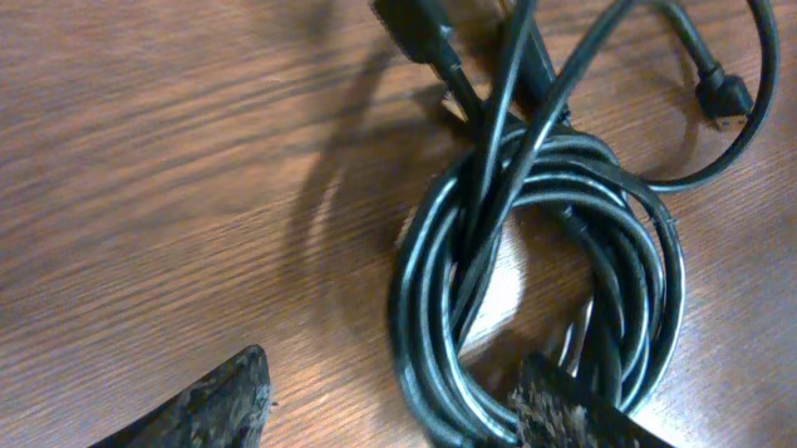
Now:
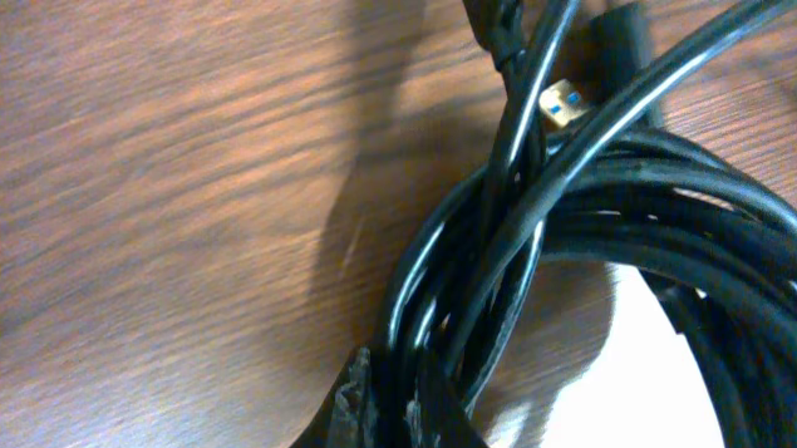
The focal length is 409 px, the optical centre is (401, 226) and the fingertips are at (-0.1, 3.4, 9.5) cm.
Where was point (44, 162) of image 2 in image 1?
[4, 159]
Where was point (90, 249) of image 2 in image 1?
[47, 233]
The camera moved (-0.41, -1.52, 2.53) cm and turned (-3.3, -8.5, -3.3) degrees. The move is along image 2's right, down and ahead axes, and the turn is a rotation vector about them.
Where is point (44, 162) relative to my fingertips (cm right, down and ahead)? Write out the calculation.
Match in image 1: (4, 159)
Lens distortion: small
With the camera's turn undone = (4, 159) rotated by (3.3, 8.5, 3.3) degrees = (108, 125)
Shift in x = 108 - 44 = 64 px
Pixels from centre = 108 - 401 = -293 px
Depth = (focal length * move right - pixels from centre * move ahead) / shift = (409 * (-0.41) - (-293) * 2.53) / 64 = (-167.69 - (-741.29)) / 64 = 573.6 / 64 = 9.0 cm
Right of the camera = (x - centre x) * depth / focal length = (44 - 401) * 9.0 / 409 = -7.9 cm
Down from the camera = (y - centre y) * depth / focal length = (162 - 226) * 9.0 / 409 = -1.4 cm
Offset = (right, down, depth) - fingertips = (-7.9, -1.4, 9.0) - (-0.1, 3.4, 9.5) = (-7.8, -4.8, -0.5) cm
Between the fingers? no
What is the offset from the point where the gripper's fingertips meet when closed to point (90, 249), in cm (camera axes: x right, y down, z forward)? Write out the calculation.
Match in image 1: (47, 233)
Lens distortion: small
With the camera's turn undone = (47, 233) rotated by (3.3, 8.5, 3.3) degrees = (142, 193)
Shift in y = 193 - 249 = -56 px
Pixels from centre = 193 - 226 = -33 px
Depth = (focal length * move down - pixels from centre * move ahead) / shift = (409 * (-1.52) - (-33) * 2.53) / (-56) = (-621.68 - (-83.49)) / (-56) = -538.19 / (-56) = 9.6 cm
Right of the camera = (x - centre x) * depth / focal length = (90 - 401) * 9.6 / 409 = -7.3 cm
Down from the camera = (y - centre y) * depth / focal length = (249 - 226) * 9.6 / 409 = 0.5 cm
Offset = (right, down, depth) - fingertips = (-7.3, 0.5, 9.6) - (-0.1, 3.4, 9.5) = (-7.2, -2.9, 0.1) cm
Between the fingers? no
